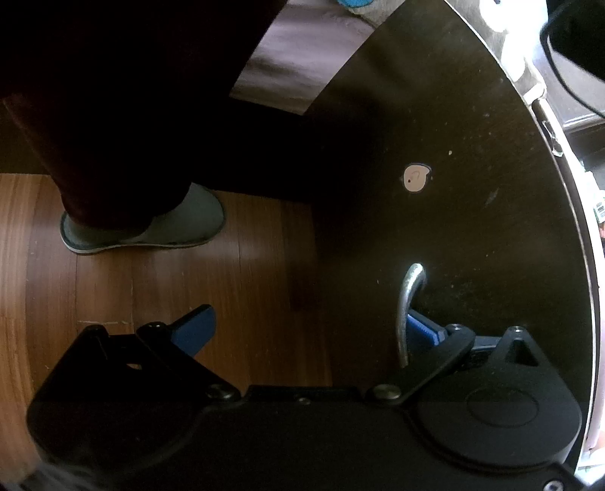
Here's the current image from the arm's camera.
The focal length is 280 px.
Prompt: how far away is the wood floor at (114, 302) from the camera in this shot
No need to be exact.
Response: 0.32 m.

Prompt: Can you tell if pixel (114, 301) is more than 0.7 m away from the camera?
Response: No.

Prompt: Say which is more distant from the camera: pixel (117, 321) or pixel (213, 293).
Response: Pixel (213, 293).

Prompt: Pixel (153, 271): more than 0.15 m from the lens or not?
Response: Yes.

